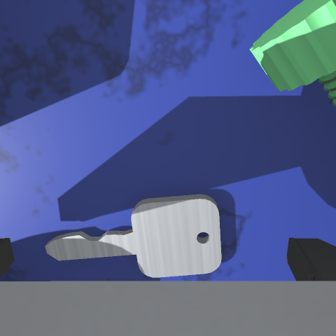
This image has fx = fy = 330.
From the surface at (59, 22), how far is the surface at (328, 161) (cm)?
8.2 cm
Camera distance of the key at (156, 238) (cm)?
10.0 cm
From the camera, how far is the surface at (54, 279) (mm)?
110 mm
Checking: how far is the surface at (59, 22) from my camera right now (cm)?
8.4 cm
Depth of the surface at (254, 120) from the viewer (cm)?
9.0 cm
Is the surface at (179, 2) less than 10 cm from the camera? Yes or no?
yes
